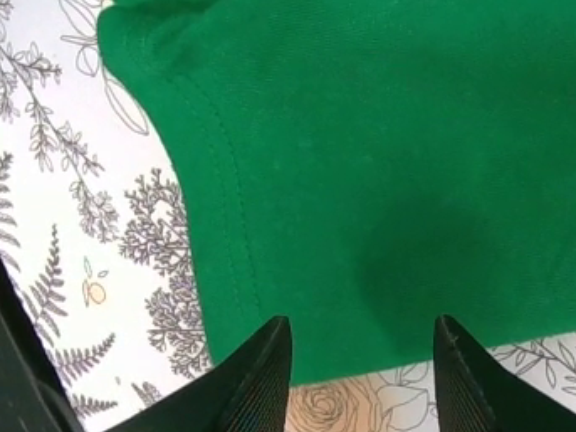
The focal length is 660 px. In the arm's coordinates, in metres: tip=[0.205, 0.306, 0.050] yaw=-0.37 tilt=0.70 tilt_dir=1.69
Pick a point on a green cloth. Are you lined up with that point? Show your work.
Green cloth: pixel (524, 86)
Where the gripper would land if it went straight down: (404, 290)
Offset right in the picture ≈ 0.030 m
Offset up in the picture ≈ 0.053 m
Picture right, in the arm's axes = (cos(yaw), sin(yaw)) = (cos(-0.37), sin(-0.37)) = (0.932, -0.362)
Picture up, in the arm's axes = (-sin(yaw), cos(yaw)) = (0.362, 0.932)
Move = offset right · picture right + offset up · picture up = 0.030 · (0.932, -0.362) + 0.053 · (0.362, 0.932) = (0.047, 0.039) m
New position = tip + move = (0.205, 0.306) + (0.047, 0.039) = (0.252, 0.345) m
Distance to move = √(0.047² + 0.039²) = 0.061 m
Lined up (within 0.02 m)? 0.061 ≥ 0.02, so no
